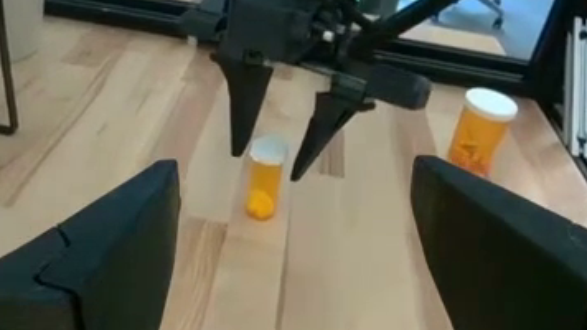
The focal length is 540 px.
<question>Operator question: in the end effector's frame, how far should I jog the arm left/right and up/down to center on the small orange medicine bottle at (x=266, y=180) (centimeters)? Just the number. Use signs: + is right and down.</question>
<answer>0.4, 13.9</answer>
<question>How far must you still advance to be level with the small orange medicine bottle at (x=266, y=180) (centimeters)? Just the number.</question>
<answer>24.5</answer>
